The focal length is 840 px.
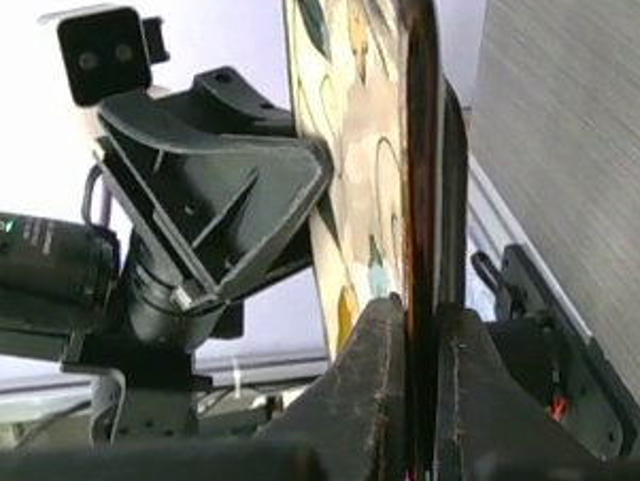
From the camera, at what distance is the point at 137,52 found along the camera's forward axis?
0.410m

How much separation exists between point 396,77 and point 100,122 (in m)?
0.285

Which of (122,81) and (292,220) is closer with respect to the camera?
(292,220)

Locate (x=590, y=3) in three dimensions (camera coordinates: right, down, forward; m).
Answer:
(0.161, -0.142, 0.477)

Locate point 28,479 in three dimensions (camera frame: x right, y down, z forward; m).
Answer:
(-0.012, 0.010, 0.036)

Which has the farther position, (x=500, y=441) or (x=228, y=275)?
(x=228, y=275)

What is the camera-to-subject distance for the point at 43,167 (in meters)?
0.759

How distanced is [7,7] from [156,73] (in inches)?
4.73

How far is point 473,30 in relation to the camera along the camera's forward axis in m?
0.735

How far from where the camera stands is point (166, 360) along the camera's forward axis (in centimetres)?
46.1

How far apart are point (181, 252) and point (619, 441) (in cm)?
27.6

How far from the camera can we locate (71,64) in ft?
1.312

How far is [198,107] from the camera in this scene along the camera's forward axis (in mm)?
367

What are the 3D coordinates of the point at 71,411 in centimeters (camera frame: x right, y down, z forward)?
(-23.9, 16.7, 86.0)

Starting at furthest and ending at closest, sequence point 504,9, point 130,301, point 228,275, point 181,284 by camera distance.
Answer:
point 504,9, point 130,301, point 181,284, point 228,275

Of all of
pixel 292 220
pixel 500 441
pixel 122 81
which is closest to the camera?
pixel 500 441

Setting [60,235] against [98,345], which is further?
[98,345]

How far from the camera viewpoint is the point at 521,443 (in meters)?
0.080

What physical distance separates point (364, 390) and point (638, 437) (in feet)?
1.311

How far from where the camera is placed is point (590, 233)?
49.7 centimetres

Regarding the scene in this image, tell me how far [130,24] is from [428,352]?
32.4 cm

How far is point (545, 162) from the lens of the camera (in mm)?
557

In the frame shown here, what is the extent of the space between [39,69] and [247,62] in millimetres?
166
